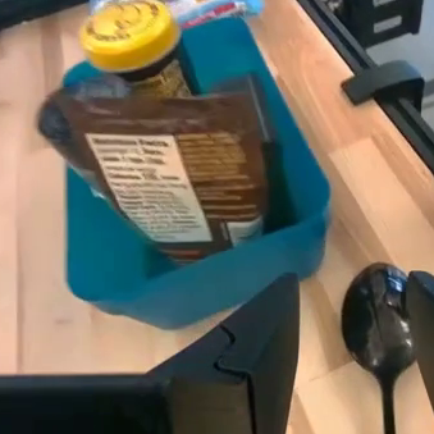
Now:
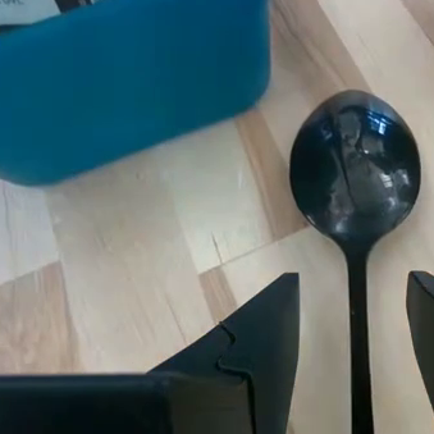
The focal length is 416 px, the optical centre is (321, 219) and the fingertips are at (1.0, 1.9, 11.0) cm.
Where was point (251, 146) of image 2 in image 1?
[313, 302]
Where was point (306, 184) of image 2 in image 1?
[353, 329]
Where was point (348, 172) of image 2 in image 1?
[379, 319]
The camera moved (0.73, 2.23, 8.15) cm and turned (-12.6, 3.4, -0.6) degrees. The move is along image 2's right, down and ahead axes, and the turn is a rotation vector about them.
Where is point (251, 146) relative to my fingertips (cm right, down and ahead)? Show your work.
Same point in image 1: (313, 302)
Lens distortion: small
With the camera's turn undone = (313, 302) rotated by (12.6, -3.4, 0.6) degrees = (288, 209)
Shift in y = 209 − 146 = 63 px
Pixels from centre = 209 − 219 = -10 px
Depth = (focal length × move down − pixels from centre × move ahead) ÷ shift = (416 × 2.23 − (-10) × 8.15) ÷ 63 = (927.68 − (-81.5)) ÷ 63 = 1009.18 ÷ 63 = 16.0 cm
Right of the camera = (x − centre x) × depth ÷ focal length = (251 − 321) × 16.0 ÷ 416 = -2.7 cm
Down from the camera = (y − centre y) × depth ÷ focal length = (146 − 219) × 16.0 ÷ 416 = -2.8 cm
From the fingertips = (right, down, depth) − fingertips = (-2.7, -2.8, 16.0) − (1.0, 1.9, 11.0) = (-3.7, -4.7, 5.0) cm
Would the fingertips close on that exact spot? no
